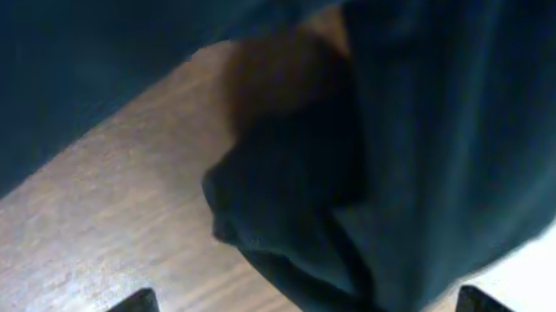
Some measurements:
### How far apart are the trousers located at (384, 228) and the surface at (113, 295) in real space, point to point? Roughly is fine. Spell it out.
ten centimetres

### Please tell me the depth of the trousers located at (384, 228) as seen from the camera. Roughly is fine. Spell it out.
eleven centimetres

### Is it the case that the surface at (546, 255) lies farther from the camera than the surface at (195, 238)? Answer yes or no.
yes

